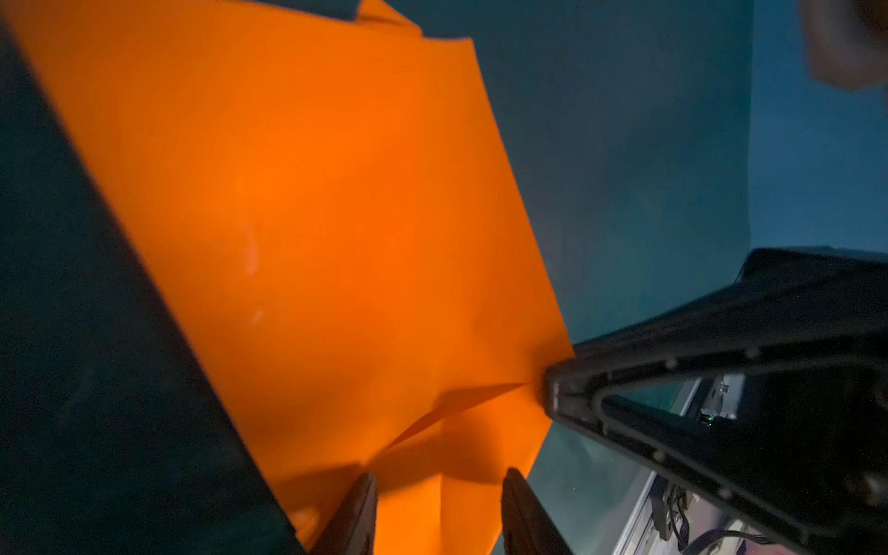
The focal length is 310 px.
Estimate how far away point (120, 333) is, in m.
0.061
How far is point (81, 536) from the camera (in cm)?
6.1
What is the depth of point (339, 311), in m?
0.083
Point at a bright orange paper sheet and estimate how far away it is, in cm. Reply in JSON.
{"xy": [288, 145], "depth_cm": 6.9}
